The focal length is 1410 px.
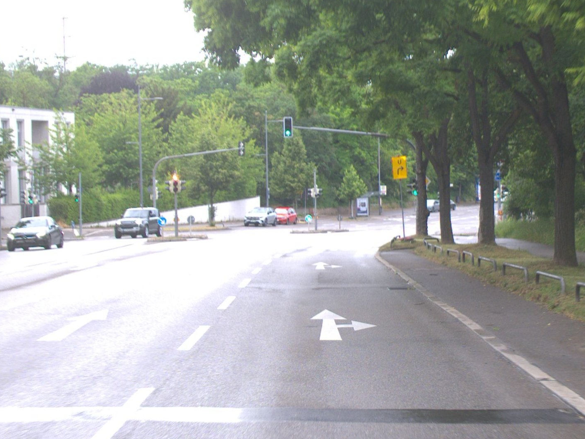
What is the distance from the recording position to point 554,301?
69.9ft

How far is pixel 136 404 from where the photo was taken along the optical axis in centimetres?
1130

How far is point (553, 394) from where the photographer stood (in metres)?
11.9

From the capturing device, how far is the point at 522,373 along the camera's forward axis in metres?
13.5

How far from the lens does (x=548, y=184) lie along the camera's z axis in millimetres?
58970

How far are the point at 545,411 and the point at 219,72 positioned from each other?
65.2 feet

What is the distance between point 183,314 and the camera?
838 inches

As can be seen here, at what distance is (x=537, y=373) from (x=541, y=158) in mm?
56567

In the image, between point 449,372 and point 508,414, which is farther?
point 449,372

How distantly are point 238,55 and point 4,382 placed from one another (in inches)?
531

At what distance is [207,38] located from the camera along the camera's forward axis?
26192 millimetres

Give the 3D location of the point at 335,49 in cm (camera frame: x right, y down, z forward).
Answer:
(112, -438, 3661)

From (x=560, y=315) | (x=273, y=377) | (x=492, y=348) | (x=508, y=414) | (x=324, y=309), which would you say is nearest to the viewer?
(x=508, y=414)

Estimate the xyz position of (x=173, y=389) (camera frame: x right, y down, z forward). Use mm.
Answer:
(-1035, 1471, 12371)

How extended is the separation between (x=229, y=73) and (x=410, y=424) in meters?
20.6

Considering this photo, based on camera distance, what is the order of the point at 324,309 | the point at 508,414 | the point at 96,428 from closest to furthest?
the point at 96,428 → the point at 508,414 → the point at 324,309

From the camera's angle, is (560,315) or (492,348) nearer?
(492,348)

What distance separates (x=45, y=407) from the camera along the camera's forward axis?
441 inches

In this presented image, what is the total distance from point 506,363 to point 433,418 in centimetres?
416

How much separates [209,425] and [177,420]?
14.9 inches

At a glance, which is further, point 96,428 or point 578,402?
point 578,402

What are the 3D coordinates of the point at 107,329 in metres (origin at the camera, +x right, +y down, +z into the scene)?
(-2.41, 1.43, 18.51)

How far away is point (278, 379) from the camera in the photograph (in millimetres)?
13249
